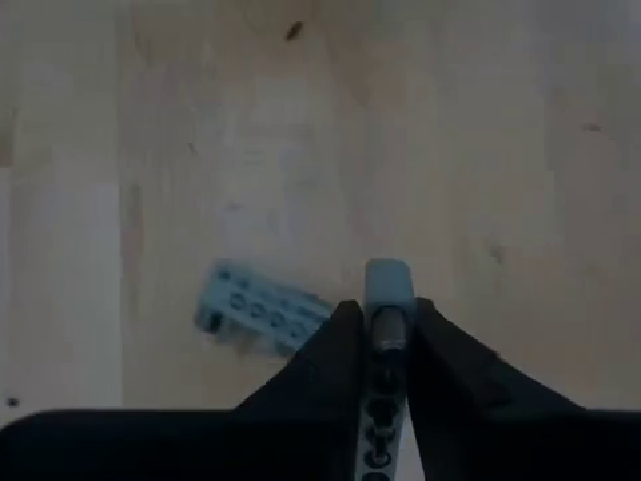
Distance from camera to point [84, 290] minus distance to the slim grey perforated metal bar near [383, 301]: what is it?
7.8cm.
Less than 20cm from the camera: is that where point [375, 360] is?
Yes.
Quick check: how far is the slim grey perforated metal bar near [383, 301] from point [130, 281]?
11.6cm.
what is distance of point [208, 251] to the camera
16.8cm.
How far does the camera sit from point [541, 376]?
15.9cm.
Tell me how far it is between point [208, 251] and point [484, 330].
10.8cm.
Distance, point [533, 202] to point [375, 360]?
12.1cm.
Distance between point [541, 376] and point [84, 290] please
17.4cm.
